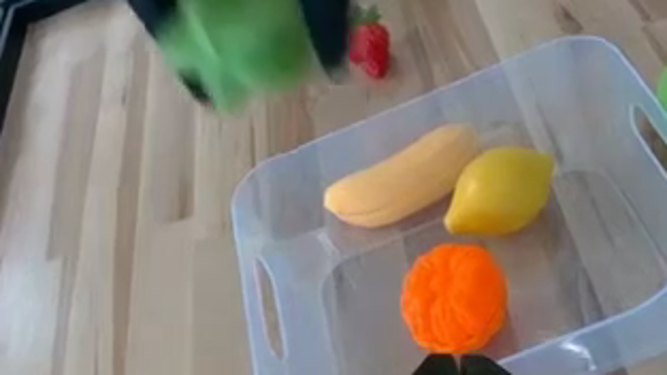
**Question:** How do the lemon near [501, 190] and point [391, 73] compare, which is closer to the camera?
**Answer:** lemon near [501, 190]

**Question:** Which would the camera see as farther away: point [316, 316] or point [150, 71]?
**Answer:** point [150, 71]

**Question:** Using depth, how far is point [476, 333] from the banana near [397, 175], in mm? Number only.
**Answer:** 105

